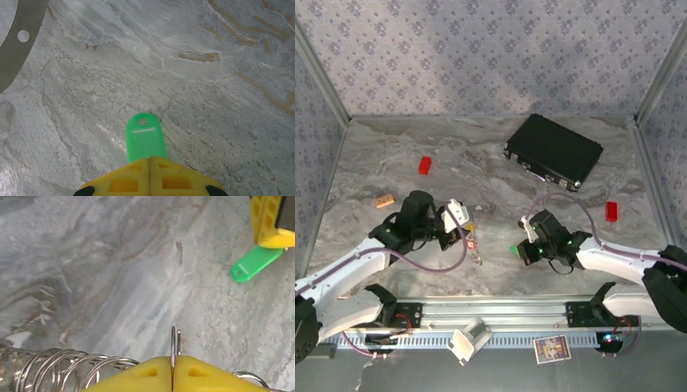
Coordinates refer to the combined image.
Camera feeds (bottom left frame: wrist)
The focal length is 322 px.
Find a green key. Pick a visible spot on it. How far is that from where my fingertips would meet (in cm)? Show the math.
Where the fingertips would meet: at (170, 376), depth ≈ 9.3 cm
Green key: at (256, 263), depth ≈ 24.8 cm
Ahead = object depth - fingertip depth = 24.8 - 9.3 = 15.5 cm
Right of the fingertips ≈ 6.9 cm
Down from the fingertips ≈ -2.9 cm
Straight-line distance = √(ahead² + right² + down²) = √(15.5² + 6.9² + (-2.9)²) = 17.2 cm
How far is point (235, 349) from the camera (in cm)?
23.0
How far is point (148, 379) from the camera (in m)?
0.076
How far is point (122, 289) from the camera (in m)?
0.261
